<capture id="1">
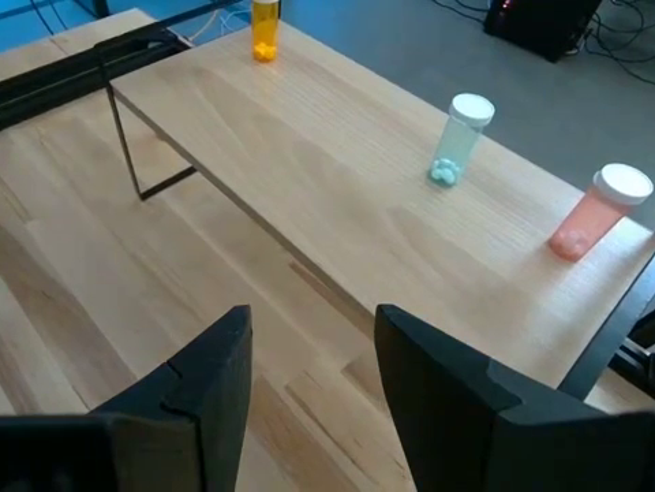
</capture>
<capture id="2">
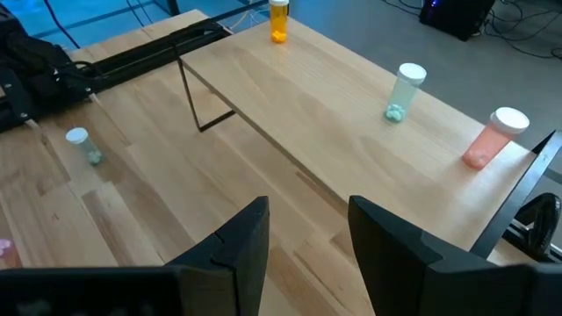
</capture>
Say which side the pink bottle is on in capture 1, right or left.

right

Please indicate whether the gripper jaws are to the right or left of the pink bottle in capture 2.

left

